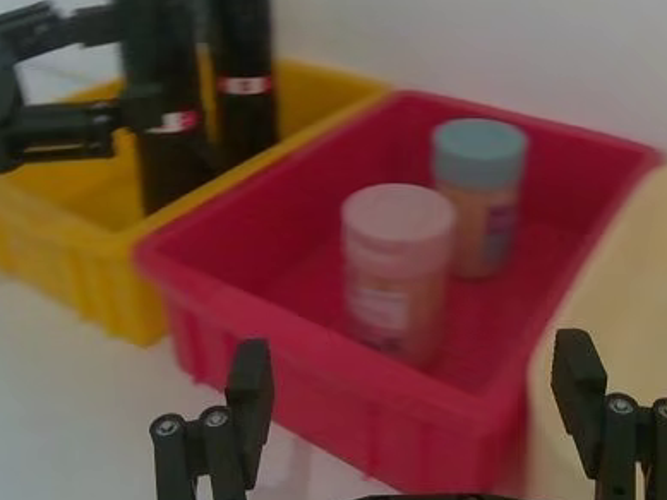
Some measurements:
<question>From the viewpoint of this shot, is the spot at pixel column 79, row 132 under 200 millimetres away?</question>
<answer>no</answer>
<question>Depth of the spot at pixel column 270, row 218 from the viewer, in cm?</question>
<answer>36.0 centimetres</answer>
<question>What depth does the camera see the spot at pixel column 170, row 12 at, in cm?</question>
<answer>33.1 centimetres</answer>
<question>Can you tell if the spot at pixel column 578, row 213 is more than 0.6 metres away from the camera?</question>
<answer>no</answer>
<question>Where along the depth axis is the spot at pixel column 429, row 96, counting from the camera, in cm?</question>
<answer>43.3 centimetres</answer>
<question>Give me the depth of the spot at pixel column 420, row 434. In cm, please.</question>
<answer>23.4 centimetres</answer>
